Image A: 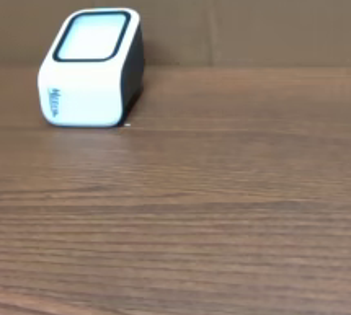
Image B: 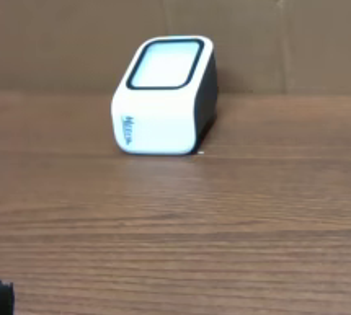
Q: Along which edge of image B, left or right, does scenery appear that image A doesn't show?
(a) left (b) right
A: a
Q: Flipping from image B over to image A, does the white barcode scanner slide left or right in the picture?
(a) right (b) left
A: b
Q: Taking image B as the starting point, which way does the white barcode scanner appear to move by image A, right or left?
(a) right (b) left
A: b
